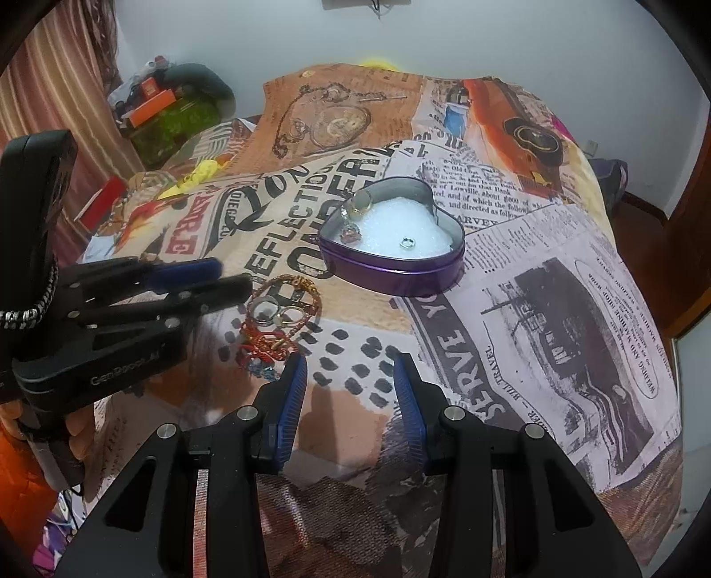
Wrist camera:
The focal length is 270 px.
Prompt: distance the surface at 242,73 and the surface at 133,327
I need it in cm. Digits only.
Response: 170.7

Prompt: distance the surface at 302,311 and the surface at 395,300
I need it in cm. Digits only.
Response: 6.3

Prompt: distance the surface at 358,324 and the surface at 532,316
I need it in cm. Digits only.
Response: 11.7

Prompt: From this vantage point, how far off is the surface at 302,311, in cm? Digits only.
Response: 18.3

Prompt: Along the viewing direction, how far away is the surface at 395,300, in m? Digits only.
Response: 0.180

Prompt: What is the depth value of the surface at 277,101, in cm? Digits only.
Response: 52.4

